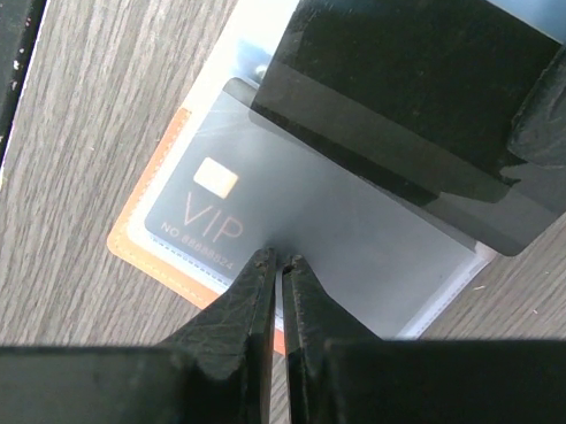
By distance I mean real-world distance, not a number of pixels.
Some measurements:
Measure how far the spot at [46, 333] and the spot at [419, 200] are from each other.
~14.9 centimeters

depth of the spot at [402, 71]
~12.5 centimeters

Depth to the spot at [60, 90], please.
~14.9 centimeters

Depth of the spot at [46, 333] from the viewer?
~19.3 centimeters

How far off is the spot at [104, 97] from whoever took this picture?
~14.9 centimeters

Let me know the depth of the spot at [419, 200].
~13.8 centimeters

